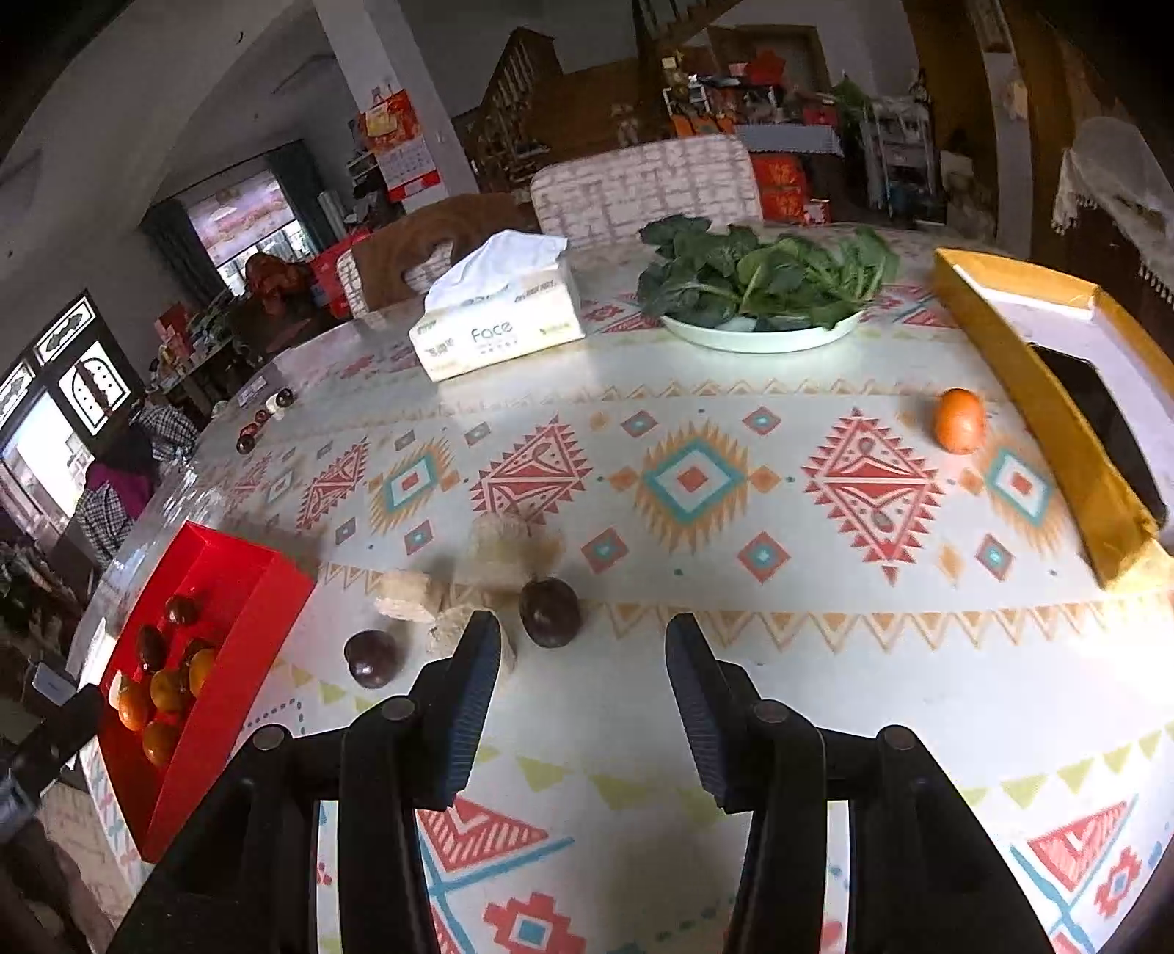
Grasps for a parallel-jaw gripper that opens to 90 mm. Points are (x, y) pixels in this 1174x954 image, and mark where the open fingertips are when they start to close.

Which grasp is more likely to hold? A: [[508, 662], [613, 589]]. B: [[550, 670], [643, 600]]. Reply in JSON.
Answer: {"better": "A", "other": "slips"}

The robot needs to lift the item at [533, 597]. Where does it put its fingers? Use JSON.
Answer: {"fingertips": [[512, 653], [603, 590]]}

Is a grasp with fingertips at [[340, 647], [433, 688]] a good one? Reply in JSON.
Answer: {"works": true}

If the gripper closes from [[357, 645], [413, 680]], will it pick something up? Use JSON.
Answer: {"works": true}

